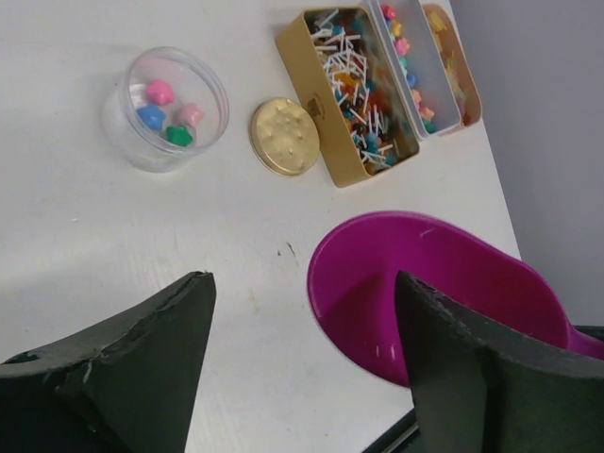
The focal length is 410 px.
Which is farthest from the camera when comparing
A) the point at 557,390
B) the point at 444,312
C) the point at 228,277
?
the point at 228,277

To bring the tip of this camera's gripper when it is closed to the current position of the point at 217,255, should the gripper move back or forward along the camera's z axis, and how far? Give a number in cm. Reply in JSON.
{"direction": "forward", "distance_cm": 22.3}

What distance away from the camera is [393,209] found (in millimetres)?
549

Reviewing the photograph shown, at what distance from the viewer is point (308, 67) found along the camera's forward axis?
1.433 ft

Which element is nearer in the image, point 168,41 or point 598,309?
point 168,41

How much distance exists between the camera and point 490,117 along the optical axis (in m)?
0.79

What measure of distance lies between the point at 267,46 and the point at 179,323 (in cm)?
40.5

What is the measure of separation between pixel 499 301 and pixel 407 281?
6.0cm

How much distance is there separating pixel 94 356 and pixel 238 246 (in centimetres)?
31.4

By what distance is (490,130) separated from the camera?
2.598 ft

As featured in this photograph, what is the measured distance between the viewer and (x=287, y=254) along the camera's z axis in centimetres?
41.9

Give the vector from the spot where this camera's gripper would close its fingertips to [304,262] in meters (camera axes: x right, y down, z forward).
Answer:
(0.002, 0.018, 0.282)

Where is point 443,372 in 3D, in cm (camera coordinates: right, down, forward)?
(3.3, 3.4, 9.3)

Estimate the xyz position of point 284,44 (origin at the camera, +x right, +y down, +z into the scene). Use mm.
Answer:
(-19, -198, 448)

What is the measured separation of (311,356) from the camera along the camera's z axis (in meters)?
0.42

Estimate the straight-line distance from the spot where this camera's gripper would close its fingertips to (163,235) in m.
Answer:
0.23

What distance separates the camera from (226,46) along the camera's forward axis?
414 millimetres

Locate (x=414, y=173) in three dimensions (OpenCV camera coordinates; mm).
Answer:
(158, -75, 575)

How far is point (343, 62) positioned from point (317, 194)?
171 millimetres

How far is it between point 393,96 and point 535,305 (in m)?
0.40

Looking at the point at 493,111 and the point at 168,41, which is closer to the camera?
the point at 168,41

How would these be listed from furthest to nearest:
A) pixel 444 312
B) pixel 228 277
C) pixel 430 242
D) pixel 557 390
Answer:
pixel 228 277 > pixel 430 242 > pixel 444 312 > pixel 557 390

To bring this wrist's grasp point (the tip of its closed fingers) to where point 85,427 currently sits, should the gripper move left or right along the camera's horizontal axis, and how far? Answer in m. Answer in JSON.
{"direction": "left", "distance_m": 0.035}

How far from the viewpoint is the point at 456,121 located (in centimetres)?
55.7

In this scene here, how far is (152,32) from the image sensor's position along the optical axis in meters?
0.37

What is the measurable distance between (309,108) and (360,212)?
136 mm
